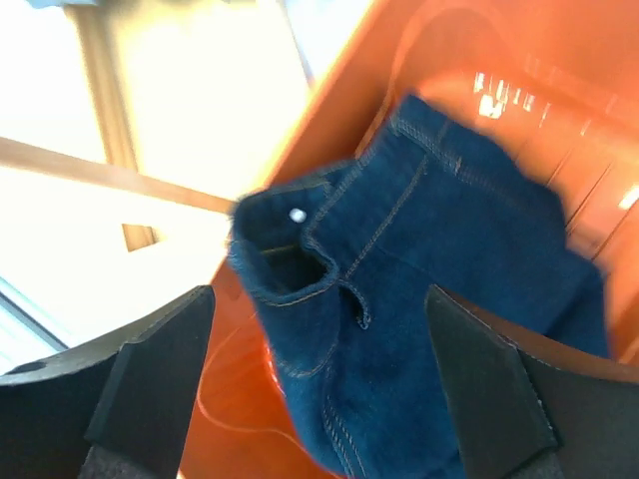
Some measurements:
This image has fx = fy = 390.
quick q: point (x=155, y=31) under 63 cm from the cam? Answer: yes
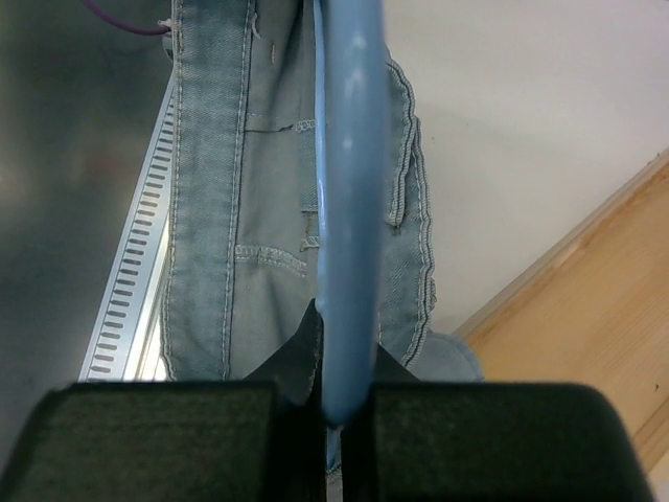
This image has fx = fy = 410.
quick q: point (x=108, y=372) under 50 cm from the cam? Answer: yes
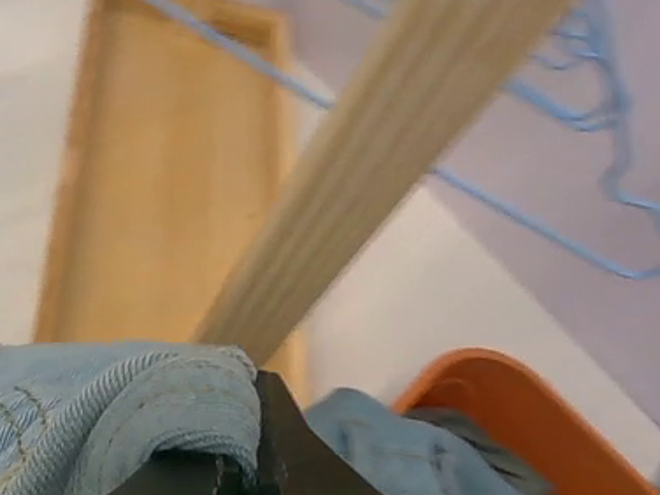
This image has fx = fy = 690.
quick q: point (x=311, y=37) under 54 cm from the cam? Answer: no
